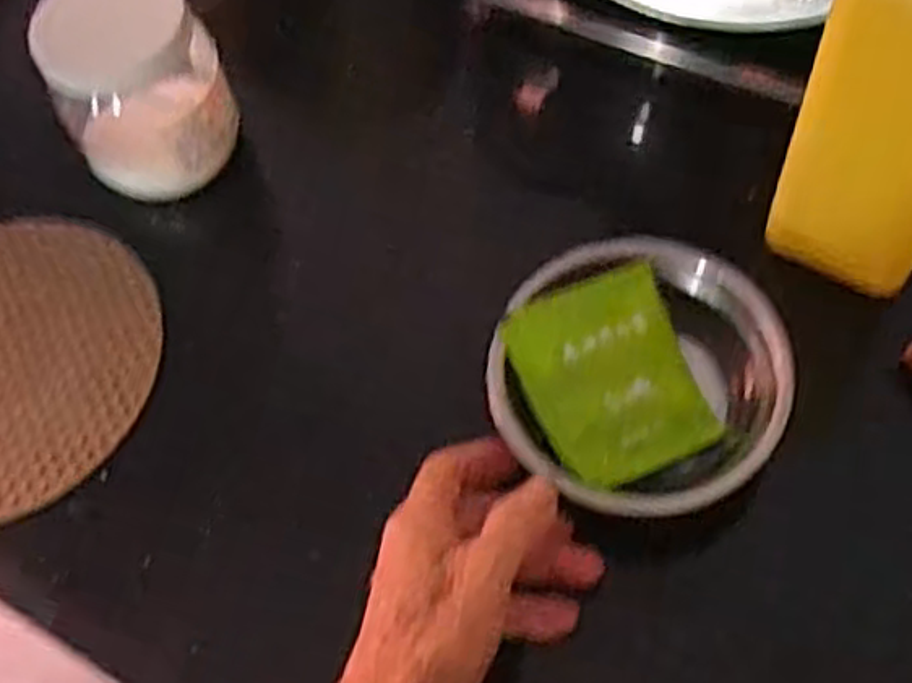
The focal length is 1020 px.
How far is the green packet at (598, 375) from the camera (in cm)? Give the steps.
Endpoints: (564, 286), (649, 475)
Physical size ≈ 9.2 cm
Size in pixels = √((649 − 564)² + (475 − 286)²) = 207 px
Distance from the camera = focal length × physical size / size in pixels = 1020 × 9.2 / 207 = 45.3 cm
